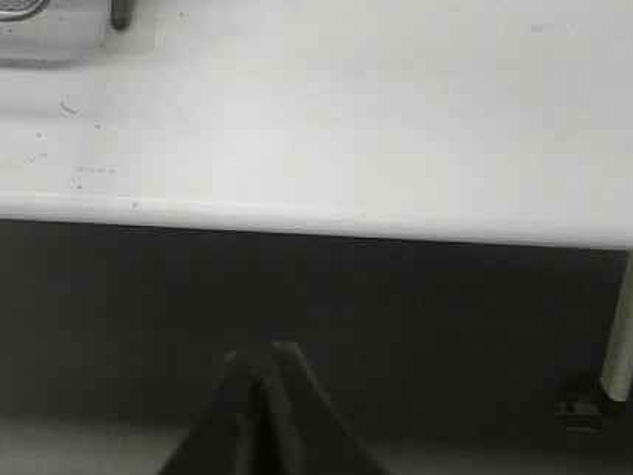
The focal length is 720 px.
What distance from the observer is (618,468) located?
1034 mm

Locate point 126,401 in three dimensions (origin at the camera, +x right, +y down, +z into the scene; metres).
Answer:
(-0.275, 0.238, 1.045)

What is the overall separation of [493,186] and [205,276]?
0.765 meters

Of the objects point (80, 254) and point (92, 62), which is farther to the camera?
point (80, 254)

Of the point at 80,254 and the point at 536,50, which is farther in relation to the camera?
the point at 80,254

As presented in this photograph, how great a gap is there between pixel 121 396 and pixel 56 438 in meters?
0.107

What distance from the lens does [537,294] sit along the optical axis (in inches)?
43.67

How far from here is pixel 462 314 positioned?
1.098 m

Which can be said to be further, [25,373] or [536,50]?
[25,373]

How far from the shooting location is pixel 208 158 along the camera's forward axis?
0.388 metres

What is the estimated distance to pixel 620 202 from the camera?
386 millimetres

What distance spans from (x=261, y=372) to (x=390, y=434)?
98.1 cm

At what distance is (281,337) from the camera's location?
108.1 centimetres

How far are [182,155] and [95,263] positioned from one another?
2.515ft

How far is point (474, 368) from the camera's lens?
3.522 ft

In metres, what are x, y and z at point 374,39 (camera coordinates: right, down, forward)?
(0.033, -0.113, 0.414)

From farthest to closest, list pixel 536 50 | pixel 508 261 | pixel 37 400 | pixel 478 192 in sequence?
1. pixel 508 261
2. pixel 37 400
3. pixel 536 50
4. pixel 478 192

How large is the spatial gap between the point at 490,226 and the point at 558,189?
4.1 centimetres

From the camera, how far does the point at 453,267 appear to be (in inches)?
44.06

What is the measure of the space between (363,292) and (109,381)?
15.62 inches

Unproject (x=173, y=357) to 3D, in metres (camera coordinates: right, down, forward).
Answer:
(-0.211, 0.177, 1.066)

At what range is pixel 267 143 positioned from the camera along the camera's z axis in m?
0.392

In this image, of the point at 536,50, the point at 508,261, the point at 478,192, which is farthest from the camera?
the point at 508,261
